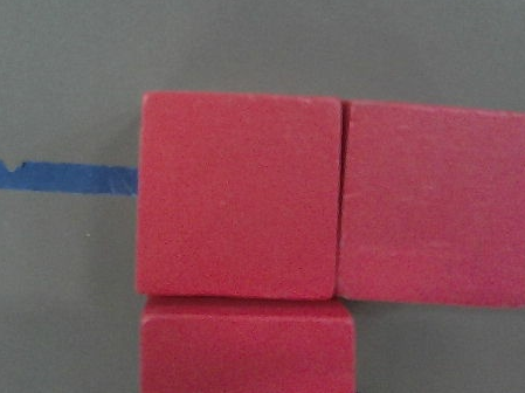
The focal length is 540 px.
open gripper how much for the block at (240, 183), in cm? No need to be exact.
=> 5 cm
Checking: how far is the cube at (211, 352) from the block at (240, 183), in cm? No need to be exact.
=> 4 cm
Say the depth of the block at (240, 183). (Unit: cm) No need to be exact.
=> 14 cm
